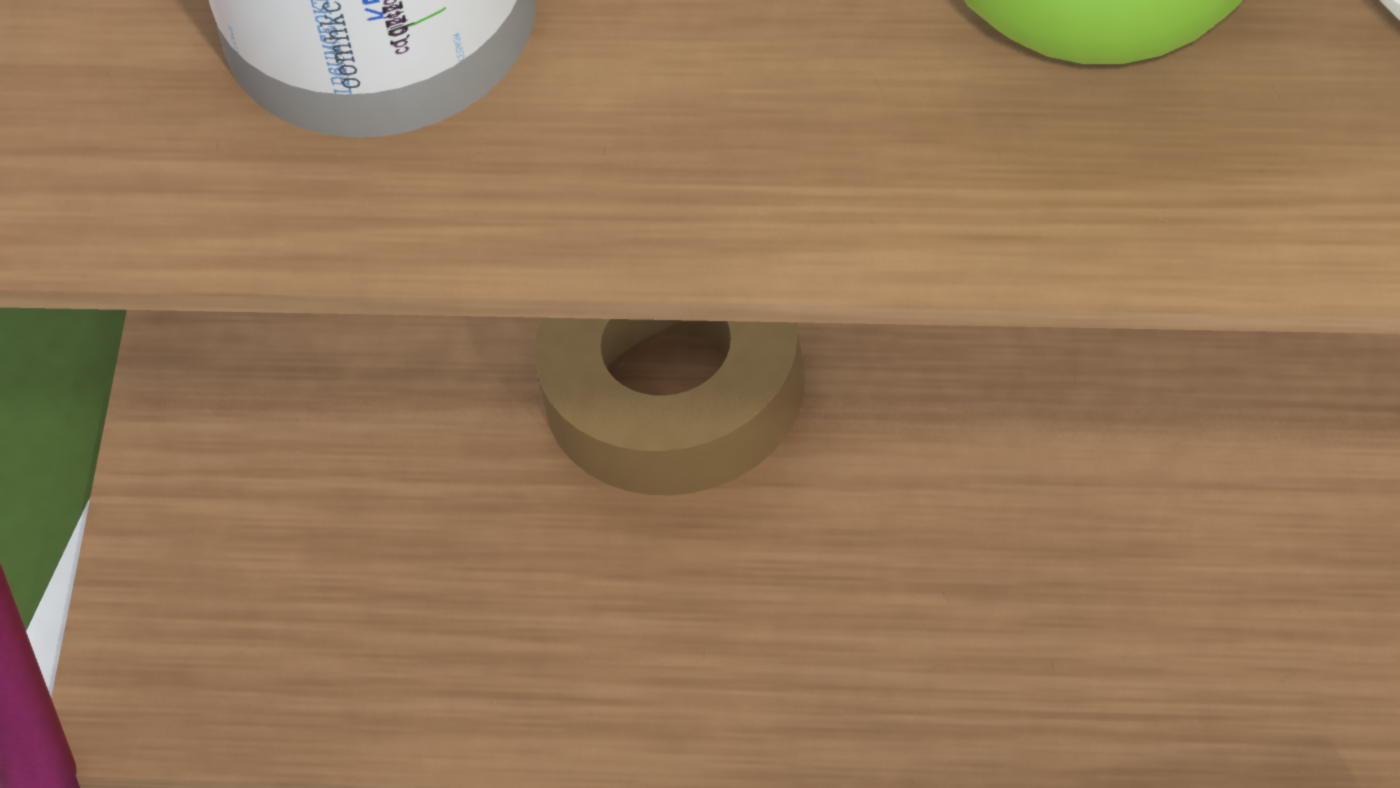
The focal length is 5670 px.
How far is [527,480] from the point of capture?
1.39 metres

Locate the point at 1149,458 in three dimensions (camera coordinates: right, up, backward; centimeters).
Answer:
(10.9, -1.6, -137.2)

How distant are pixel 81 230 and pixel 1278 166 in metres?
0.25

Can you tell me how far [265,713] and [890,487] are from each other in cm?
16.1

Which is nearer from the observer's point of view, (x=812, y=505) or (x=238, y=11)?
(x=238, y=11)

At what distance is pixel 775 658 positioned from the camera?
53.17 inches

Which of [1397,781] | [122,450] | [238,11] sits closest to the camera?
[238,11]

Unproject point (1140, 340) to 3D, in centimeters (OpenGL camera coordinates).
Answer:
(10.8, 1.3, -139.3)

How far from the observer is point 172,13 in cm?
122.8

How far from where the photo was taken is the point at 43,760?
4.377ft

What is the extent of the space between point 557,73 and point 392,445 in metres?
0.21

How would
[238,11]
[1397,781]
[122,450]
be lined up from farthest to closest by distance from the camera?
[122,450] → [1397,781] → [238,11]

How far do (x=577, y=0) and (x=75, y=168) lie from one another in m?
0.11

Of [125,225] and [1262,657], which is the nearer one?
[125,225]

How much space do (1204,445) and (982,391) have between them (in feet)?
0.19

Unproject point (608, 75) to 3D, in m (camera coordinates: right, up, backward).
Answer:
(-0.019, 0.068, -1.205)

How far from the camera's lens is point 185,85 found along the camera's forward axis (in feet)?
3.99

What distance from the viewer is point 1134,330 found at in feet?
4.58

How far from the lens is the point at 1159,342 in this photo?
139.2 centimetres

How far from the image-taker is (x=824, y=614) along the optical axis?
1356mm

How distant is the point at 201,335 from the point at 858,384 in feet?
0.55

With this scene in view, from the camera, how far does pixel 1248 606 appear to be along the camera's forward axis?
4.411 feet
